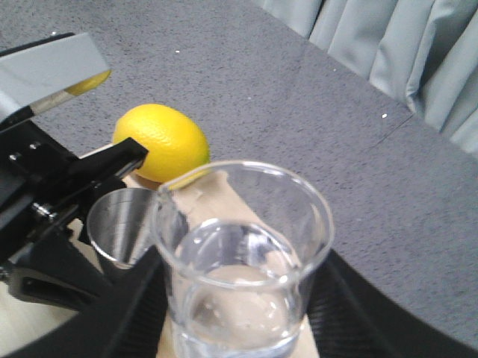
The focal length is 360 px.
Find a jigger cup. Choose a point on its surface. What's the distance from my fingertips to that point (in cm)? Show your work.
Where the fingertips would meet: at (244, 270), depth: about 11.7 cm
Jigger cup: at (123, 223), depth: about 19.0 cm
Ahead = object depth - fingertip depth = 19.0 - 11.7 = 7.3 cm
Right of the fingertips: about -6.2 cm
Down from the fingertips: about -0.5 cm
Total distance = sqrt(ahead^2 + right^2 + down^2) = sqrt(7.3^2 + (-6.2)^2 + (-0.5)^2) = 9.6 cm
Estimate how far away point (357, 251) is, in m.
0.358
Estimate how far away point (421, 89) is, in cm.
51.7
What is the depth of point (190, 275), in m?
0.091
